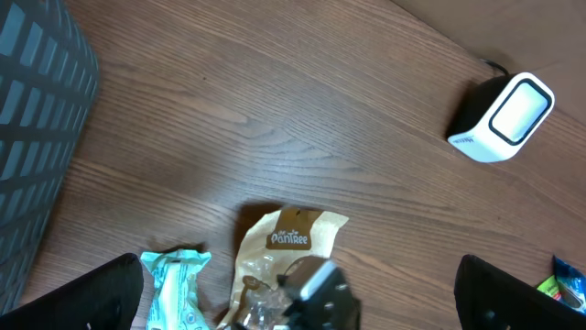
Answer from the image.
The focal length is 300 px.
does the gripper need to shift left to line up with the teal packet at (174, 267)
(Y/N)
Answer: Y
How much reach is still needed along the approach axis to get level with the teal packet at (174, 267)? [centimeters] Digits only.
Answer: 18.3
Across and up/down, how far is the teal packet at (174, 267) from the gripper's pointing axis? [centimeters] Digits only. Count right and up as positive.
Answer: (-13.9, -18.2)
